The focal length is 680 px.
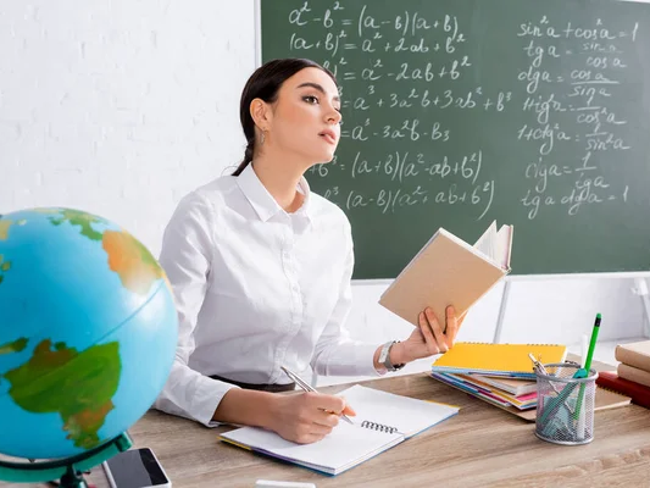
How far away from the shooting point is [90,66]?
2777 mm

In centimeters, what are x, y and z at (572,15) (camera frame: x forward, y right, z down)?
(238, 87, -81)

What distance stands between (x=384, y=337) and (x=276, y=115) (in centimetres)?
198

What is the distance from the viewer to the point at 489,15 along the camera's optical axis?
2.31m

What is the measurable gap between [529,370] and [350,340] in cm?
56

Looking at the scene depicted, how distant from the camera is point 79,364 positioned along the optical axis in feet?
1.98

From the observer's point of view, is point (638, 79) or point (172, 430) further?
point (638, 79)

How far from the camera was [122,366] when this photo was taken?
2.08 feet

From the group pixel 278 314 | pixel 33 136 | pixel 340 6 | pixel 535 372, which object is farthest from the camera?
pixel 33 136

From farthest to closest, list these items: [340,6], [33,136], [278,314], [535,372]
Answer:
[33,136], [340,6], [278,314], [535,372]

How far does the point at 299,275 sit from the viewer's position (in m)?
1.56

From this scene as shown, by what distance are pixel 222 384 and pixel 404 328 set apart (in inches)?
94.3

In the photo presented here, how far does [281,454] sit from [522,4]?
1962mm

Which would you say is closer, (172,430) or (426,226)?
(172,430)

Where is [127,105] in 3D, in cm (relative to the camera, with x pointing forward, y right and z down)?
(285, -82, -58)

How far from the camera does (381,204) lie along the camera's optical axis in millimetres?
2245

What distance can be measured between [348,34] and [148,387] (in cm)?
173

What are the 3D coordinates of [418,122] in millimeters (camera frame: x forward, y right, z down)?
(2266, 315, -406)

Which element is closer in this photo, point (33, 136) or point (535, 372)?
point (535, 372)

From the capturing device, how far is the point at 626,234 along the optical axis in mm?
2421

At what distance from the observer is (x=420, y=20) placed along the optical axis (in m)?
2.24

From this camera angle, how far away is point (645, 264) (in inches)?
96.0

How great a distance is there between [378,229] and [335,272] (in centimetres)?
64
